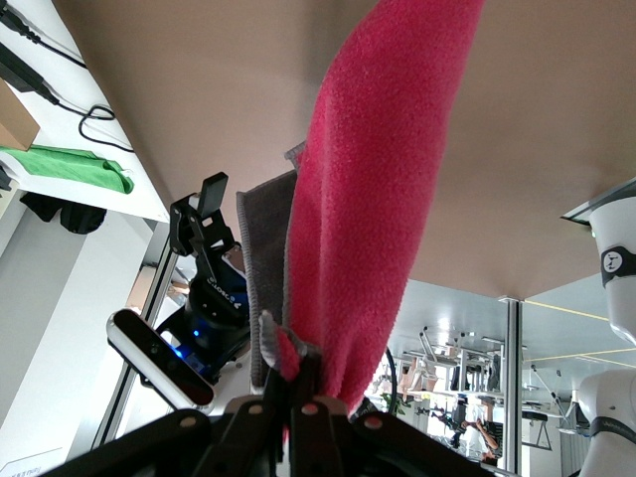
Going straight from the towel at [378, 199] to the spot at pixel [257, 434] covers 10 centimetres.
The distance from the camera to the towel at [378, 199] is 16 centimetres.
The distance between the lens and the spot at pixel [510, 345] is 126 centimetres.
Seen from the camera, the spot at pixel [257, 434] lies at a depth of 10 centimetres.
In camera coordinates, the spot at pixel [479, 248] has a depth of 100 centimetres.
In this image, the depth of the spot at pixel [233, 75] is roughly 60 centimetres.
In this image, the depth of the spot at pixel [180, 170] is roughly 93 centimetres.
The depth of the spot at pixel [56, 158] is 98 centimetres.
